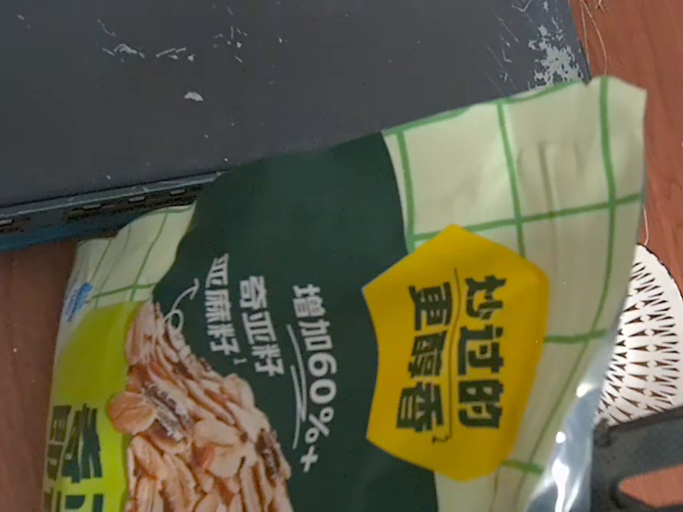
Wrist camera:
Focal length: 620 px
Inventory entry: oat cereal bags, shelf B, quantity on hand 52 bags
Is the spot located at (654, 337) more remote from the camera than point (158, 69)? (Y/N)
Y
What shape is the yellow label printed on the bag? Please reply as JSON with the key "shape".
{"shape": "irregular polygon"}
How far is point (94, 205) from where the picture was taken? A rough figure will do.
241 mm
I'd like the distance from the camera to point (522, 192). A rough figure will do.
104 mm
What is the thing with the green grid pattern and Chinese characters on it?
A bag of cereal flakes
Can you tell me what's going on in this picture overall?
A food package with Chinese writing and a picture of flakes lies on a reddish-brown wood-look surface. Beside it is a dark, scuffed flat object, and a white item with a pattern of slots peeks out on the right. Part of a dark gripper shows near the lower right edge.
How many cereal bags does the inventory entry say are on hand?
The entry lists 52 bags on hand.
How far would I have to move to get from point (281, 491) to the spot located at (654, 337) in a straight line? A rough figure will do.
279 mm
